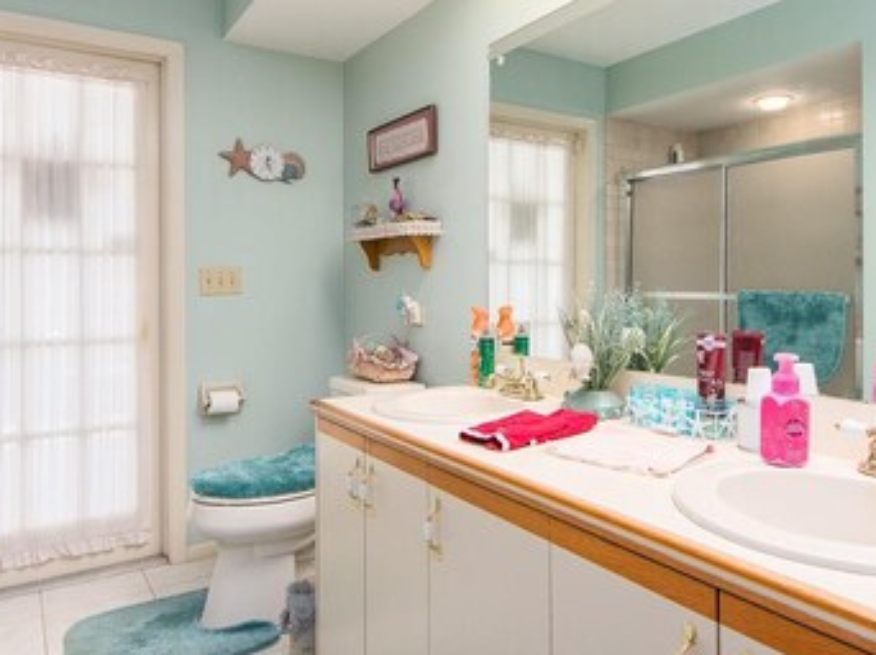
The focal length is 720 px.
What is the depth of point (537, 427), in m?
1.521
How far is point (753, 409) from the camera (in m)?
1.357
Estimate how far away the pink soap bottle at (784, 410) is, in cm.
124.8
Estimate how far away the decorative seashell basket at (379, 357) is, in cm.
260.2
